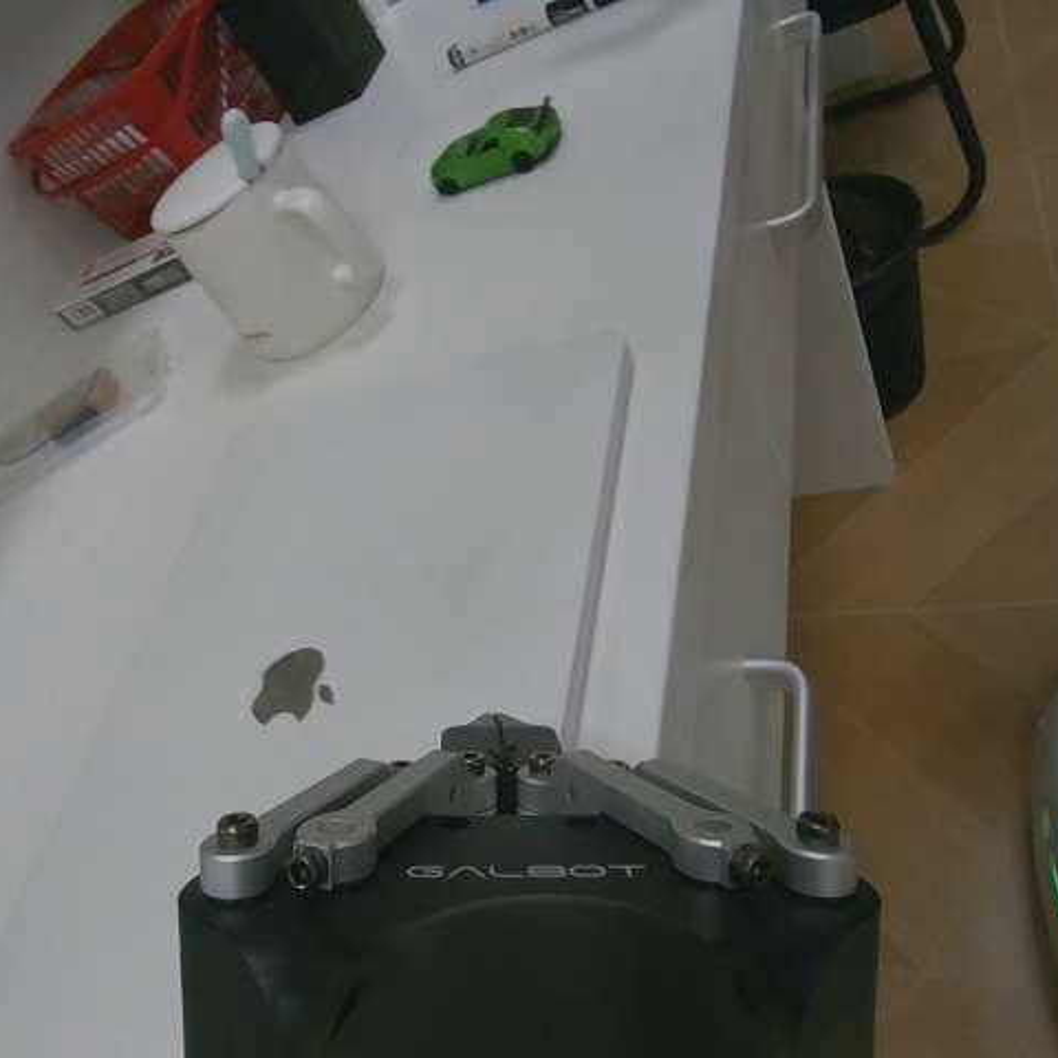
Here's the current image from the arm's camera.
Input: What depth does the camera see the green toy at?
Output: Approximately 47.0 centimetres
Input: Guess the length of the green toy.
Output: Approximately 7.8 centimetres
